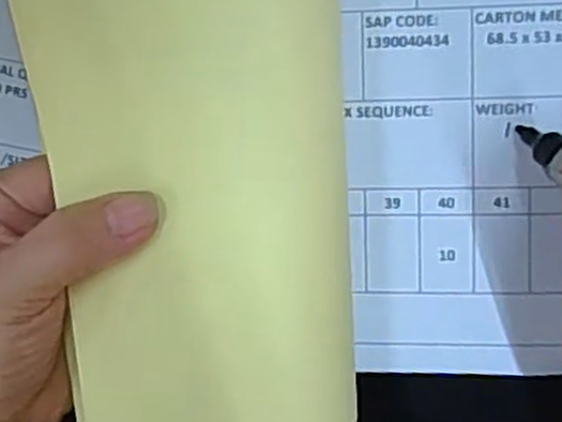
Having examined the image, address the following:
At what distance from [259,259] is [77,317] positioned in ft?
0.21

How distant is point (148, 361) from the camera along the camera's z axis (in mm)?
267

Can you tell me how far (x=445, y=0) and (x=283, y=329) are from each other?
137 mm

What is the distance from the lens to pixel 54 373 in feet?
0.92

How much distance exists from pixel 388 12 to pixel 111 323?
152 millimetres

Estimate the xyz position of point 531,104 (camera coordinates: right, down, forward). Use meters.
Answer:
(0.091, -0.040, 0.311)

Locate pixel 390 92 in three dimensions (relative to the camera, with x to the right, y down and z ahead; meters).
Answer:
(0.040, -0.045, 0.311)

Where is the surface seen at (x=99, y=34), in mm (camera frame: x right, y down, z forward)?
(-56, -54, 241)

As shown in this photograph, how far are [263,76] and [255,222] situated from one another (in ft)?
0.15

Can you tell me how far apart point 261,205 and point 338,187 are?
0.03 metres

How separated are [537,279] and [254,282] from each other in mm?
120

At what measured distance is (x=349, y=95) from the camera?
1.018 feet

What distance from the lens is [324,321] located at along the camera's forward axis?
0.27 m

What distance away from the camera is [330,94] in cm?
26.4

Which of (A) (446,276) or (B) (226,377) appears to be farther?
(A) (446,276)

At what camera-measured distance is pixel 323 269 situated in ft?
0.88

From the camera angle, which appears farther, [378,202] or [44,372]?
[378,202]

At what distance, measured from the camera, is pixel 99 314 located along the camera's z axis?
26.7 cm

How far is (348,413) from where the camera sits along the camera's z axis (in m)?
0.29

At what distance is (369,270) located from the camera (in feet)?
1.05

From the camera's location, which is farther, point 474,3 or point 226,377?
point 474,3
